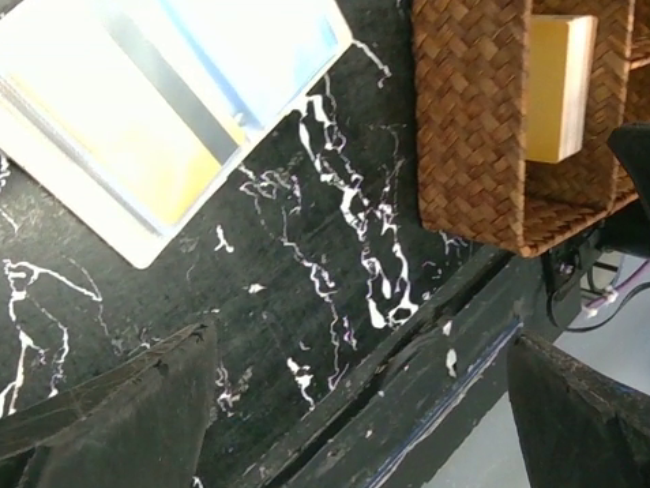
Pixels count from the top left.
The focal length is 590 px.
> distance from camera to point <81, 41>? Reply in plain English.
The depth of point <81, 41> is 9.1 inches.
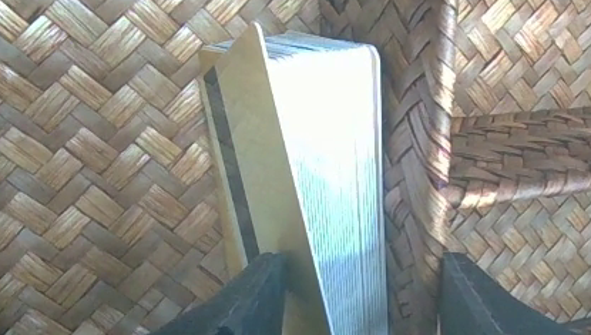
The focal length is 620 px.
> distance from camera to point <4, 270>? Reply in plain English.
The depth of point <4, 270> is 7.3 inches.
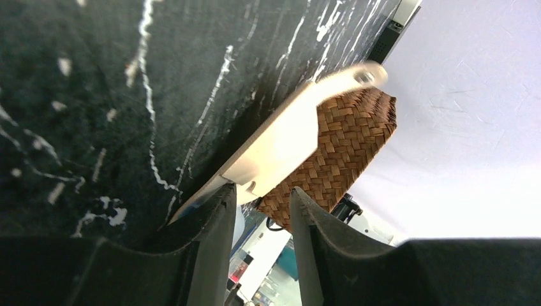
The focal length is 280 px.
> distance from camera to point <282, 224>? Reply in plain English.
The depth of point <282, 224> is 14.1 inches.
